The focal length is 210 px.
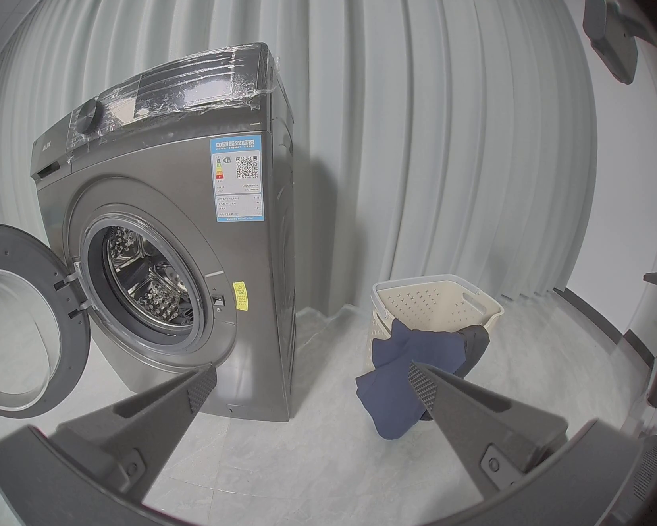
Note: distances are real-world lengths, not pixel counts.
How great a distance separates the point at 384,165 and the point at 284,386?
807mm

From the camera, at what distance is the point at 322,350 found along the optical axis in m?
0.808

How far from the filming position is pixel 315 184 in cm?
78.6

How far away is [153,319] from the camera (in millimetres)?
416

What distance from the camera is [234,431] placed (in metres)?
0.464

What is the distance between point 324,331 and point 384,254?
0.434 meters

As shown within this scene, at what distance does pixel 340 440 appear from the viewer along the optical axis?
1.583 ft

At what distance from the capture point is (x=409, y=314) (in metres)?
0.725

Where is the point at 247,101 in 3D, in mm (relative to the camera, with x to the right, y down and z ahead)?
(-89, -187, 187)

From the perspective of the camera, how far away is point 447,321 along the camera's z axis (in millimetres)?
730

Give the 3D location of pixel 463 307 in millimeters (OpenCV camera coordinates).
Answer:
(490, 158, 667)

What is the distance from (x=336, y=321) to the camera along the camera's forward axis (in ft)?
3.196

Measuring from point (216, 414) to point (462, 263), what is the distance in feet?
4.186

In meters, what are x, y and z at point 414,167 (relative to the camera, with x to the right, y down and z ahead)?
(0.366, -0.398, 0.792)

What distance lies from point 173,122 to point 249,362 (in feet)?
1.409

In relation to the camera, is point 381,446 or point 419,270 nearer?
point 381,446

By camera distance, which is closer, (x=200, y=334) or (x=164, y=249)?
(x=164, y=249)

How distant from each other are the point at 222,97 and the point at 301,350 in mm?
829

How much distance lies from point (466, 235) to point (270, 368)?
3.323 ft

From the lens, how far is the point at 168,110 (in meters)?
0.173

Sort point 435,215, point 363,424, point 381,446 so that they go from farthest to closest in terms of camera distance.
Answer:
point 435,215
point 363,424
point 381,446

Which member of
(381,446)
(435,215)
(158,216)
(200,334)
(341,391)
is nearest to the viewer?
(158,216)

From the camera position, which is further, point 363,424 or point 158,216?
point 363,424
